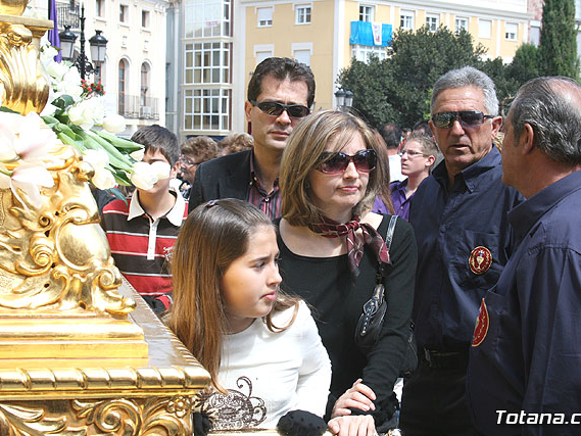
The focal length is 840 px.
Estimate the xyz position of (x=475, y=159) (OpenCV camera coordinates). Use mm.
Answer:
(754, -237, 3427)

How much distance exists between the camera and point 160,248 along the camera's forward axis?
4.22 metres

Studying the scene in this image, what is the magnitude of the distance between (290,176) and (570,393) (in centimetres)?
122

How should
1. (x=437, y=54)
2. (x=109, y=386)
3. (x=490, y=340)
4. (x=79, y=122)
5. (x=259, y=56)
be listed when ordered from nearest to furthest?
(x=109, y=386) → (x=79, y=122) → (x=490, y=340) → (x=437, y=54) → (x=259, y=56)

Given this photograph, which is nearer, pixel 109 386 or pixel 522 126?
pixel 109 386

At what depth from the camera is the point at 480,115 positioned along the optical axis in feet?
11.3

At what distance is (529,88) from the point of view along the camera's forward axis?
8.65 ft

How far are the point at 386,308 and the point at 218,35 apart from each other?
160 ft

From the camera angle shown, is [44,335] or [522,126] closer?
[44,335]

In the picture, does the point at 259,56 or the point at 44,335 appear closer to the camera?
the point at 44,335

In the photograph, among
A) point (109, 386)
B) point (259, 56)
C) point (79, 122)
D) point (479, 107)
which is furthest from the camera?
point (259, 56)

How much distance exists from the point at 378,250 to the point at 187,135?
4968 cm

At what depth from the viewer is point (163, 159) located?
477 centimetres

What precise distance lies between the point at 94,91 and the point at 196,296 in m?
1.80

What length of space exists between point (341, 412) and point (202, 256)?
60 centimetres

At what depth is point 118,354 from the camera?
1400mm

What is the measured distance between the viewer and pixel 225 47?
50.0 metres

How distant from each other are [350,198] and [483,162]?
2.55ft

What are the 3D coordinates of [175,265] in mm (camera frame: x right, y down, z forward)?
(-332, 138, 2430)

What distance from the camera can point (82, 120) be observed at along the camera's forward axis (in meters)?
2.04

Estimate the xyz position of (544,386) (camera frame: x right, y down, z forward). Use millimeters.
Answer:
(674, 447, 2225)

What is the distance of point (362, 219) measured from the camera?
2.97 metres

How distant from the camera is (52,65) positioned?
232cm
